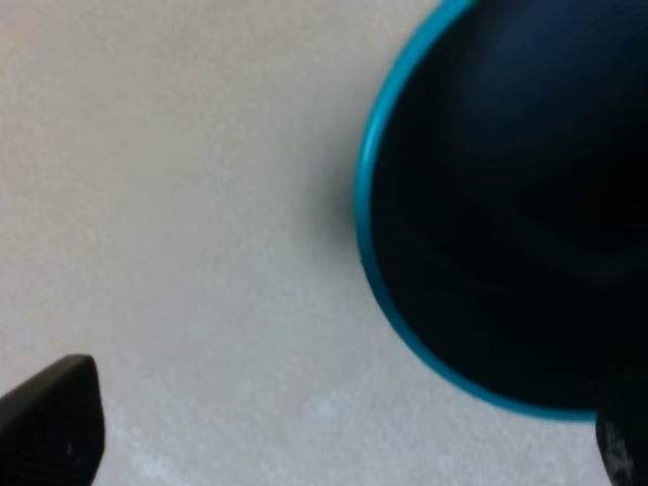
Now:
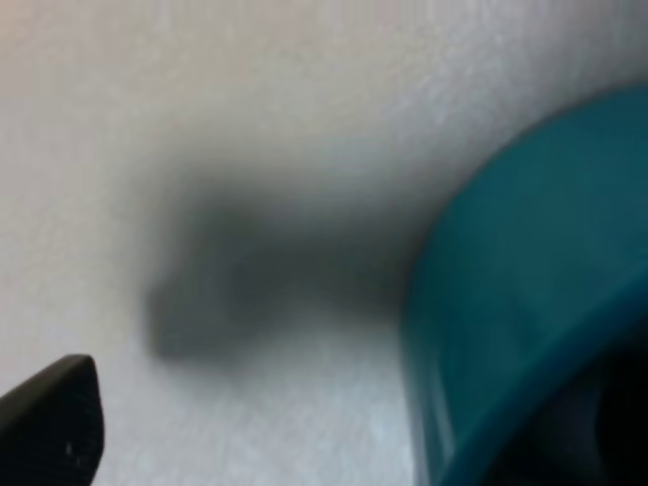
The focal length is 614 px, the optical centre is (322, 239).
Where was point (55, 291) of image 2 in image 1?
[162, 147]
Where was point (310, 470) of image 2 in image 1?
[331, 290]
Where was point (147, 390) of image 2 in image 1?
[219, 223]
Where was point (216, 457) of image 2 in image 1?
[264, 278]
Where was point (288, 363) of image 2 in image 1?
[318, 205]
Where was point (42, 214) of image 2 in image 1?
[158, 90]
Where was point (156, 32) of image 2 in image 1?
out of view
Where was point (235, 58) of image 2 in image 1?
out of view
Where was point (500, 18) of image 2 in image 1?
out of view
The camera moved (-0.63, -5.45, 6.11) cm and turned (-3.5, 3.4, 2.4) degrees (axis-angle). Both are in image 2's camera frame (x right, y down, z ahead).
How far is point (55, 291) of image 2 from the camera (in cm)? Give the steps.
Match in image 1: (162, 147)
Lens distortion: small
With the camera's turn undone = (162, 147) rotated by (3.5, -3.4, -2.4) degrees = (116, 114)
Parallax in y = 114 - 291 = -177 px
Pixels from centre = 114 - 239 = -125 px
Depth = (focal length * move down - pixels from centre * move ahead) / parallax = (614 * (-5.45) - (-125) * 6.11) / (-177) = (-3346.3 - (-763.75)) / (-177) = -2582.55 / (-177) = 14.6 cm
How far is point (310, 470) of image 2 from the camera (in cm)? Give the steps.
Match in image 1: (331, 290)
Lens distortion: small
With the camera's turn undone = (331, 290) rotated by (3.5, -3.4, -2.4) degrees = (296, 253)
Parallax in y = 253 - 470 = -217 px
Pixels from centre = 253 - 239 = 14 px
Depth = (focal length * move down - pixels from centre * move ahead) / parallax = (614 * (-5.45) - 14 * 6.11) / (-217) = (-3346.3 - 85.54) / (-217) = -3431.84 / (-217) = 15.8 cm
